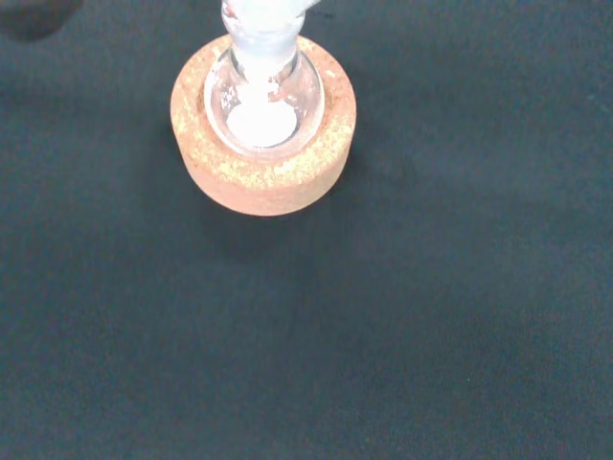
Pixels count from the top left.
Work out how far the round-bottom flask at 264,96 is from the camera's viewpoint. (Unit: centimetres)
About 23.3 cm.
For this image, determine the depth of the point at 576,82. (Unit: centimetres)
30.0 cm or so.
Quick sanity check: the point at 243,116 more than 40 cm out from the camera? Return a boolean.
False
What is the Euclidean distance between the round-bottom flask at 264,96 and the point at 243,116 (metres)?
Estimated: 0.013 m.
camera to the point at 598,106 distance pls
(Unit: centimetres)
About 29.6 cm.
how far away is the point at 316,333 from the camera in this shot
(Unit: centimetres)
The point at 316,333 sits about 24.9 cm away.
